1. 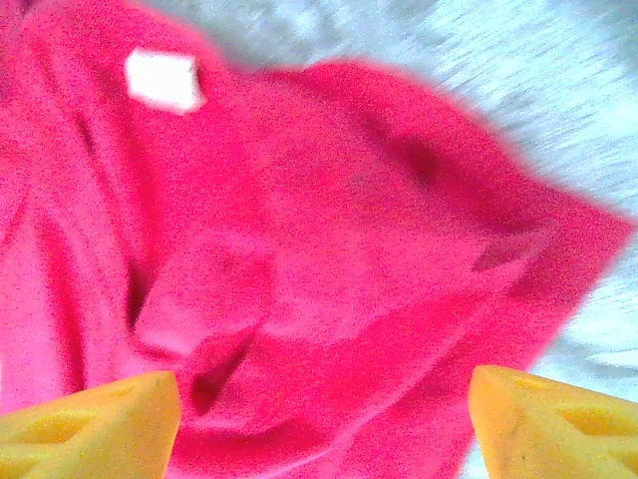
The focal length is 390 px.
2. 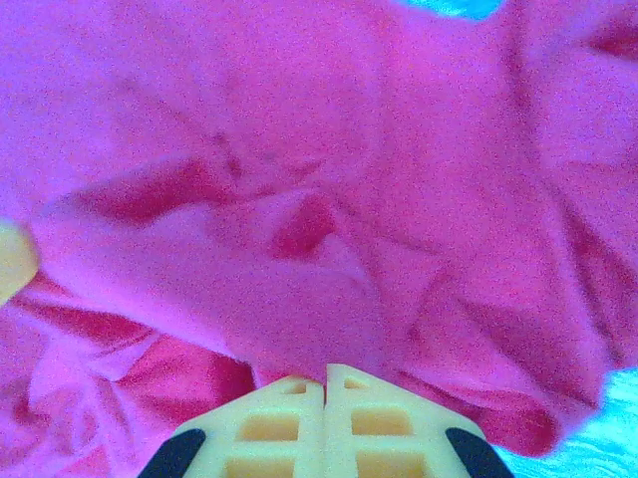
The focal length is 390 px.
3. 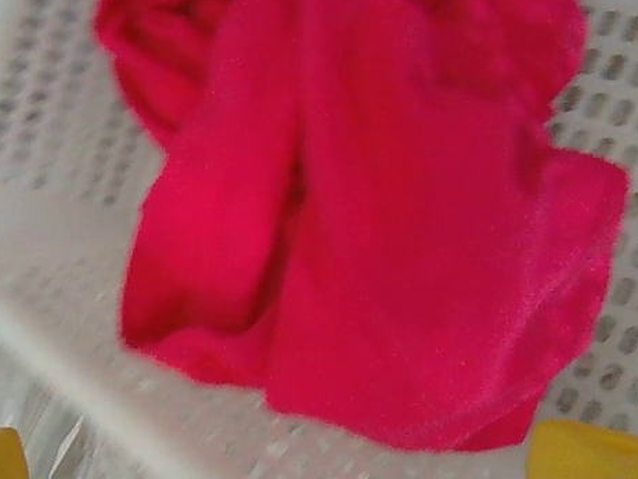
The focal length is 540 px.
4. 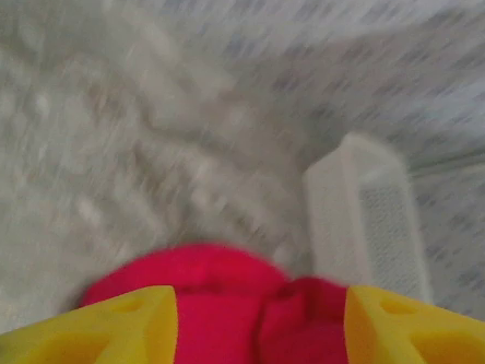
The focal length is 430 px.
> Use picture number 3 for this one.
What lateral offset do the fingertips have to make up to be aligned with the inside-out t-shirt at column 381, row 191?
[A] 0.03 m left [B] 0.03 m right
B
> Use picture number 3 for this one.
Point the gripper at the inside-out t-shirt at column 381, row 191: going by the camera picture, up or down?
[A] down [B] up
B
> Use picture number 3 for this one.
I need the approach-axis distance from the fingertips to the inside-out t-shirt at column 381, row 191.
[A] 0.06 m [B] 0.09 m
A
